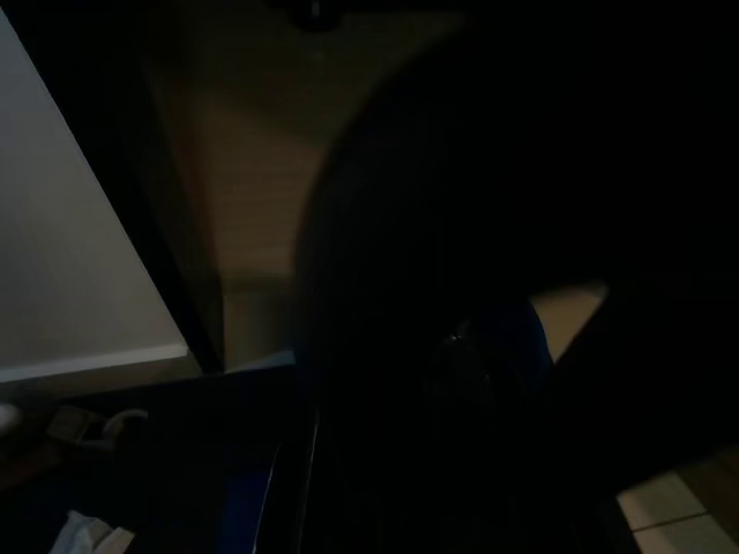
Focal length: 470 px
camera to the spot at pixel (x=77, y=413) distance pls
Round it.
approximately 22 inches

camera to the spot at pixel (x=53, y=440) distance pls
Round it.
approximately 22 inches

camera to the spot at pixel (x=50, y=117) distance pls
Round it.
approximately 12 inches

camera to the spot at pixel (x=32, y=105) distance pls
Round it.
approximately 12 inches

